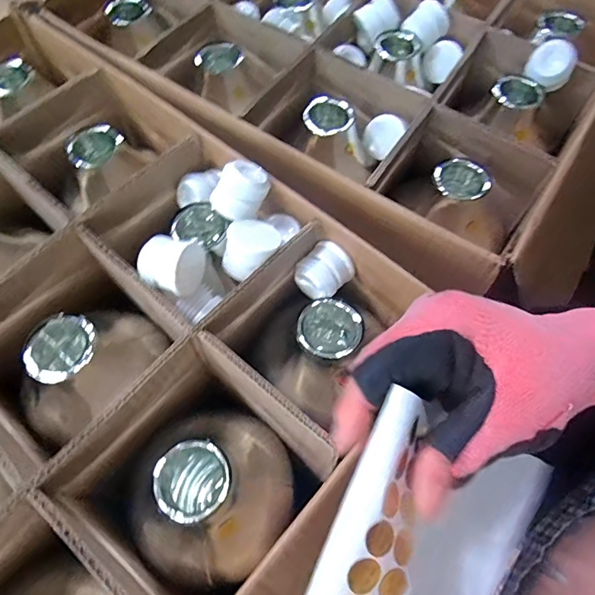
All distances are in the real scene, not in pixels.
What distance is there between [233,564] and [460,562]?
189 millimetres

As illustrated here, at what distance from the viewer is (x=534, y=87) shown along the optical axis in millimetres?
489

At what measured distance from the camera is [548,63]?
47.1 centimetres

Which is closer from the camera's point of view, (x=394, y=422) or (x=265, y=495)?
(x=394, y=422)

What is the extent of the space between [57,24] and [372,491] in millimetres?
581

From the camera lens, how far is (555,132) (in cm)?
57.4

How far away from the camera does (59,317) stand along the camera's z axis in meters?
0.35

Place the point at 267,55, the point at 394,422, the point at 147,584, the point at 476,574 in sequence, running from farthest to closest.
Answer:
the point at 267,55
the point at 147,584
the point at 476,574
the point at 394,422

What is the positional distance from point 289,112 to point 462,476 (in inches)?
20.38

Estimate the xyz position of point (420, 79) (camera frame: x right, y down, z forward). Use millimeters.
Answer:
(147, -261, 547)

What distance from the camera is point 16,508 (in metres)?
0.29

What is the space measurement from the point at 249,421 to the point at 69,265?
22.7 centimetres

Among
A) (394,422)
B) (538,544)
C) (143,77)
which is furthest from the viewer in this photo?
(143,77)

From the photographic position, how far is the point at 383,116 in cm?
48.0

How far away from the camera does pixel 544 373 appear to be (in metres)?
0.17

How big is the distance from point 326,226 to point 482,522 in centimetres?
25.0

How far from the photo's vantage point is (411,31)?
53.5 cm

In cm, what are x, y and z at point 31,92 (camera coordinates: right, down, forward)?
(-29.0, -22.3, 49.8)

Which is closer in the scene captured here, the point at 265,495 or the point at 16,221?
the point at 265,495

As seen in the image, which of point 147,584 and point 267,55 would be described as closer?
point 147,584

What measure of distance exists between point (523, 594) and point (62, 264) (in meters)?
0.44

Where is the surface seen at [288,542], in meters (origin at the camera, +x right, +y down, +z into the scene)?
(-0.005, 0.151, 0.281)

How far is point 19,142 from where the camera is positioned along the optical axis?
1.496 ft
